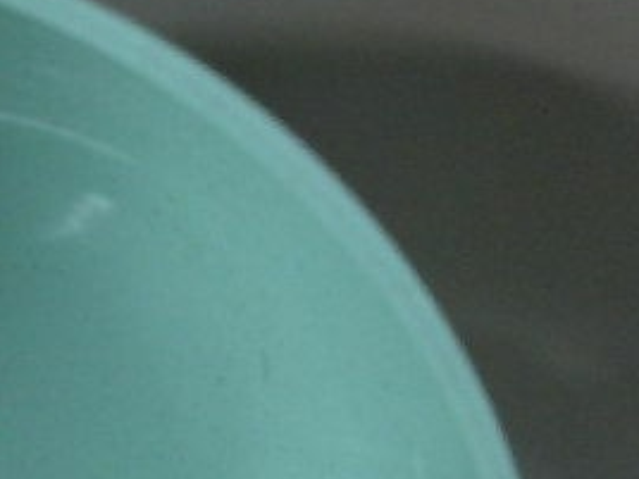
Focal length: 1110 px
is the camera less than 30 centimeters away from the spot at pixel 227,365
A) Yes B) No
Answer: A) Yes
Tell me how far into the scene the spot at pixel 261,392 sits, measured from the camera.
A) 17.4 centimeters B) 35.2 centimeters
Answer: A) 17.4 centimeters
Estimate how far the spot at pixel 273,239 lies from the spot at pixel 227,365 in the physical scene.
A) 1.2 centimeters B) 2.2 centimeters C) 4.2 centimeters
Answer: B) 2.2 centimeters
